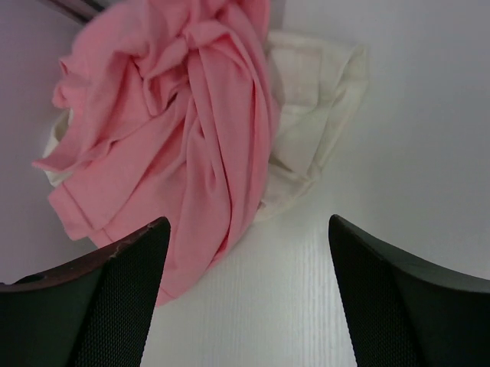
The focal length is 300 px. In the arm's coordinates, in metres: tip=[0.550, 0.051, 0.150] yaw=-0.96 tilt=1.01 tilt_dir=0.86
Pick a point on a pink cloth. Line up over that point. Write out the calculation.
Pink cloth: at (164, 84)
Going straight down, the gripper lands at: (300, 216)
Error right in the picture ≈ -0.100 m
Error up in the picture ≈ 0.112 m
Picture right, in the arm's axes = (cos(yaw), sin(yaw)) = (cos(-0.96), sin(-0.96)) = (0.574, -0.819)
Picture up, in the arm's axes = (-sin(yaw), cos(yaw)) = (0.819, 0.574)
Move = error right × picture right + error up × picture up = -0.100 × (0.574, -0.819) + 0.112 × (0.819, 0.574) = (0.034, 0.146) m
New position = tip + move = (0.550, 0.051) + (0.034, 0.146) = (0.584, 0.197) m
Distance to move = √(0.034² + 0.146²) = 0.150 m
Lined up before the move (within 0.02 m)? 0.150 ≥ 0.02, so no
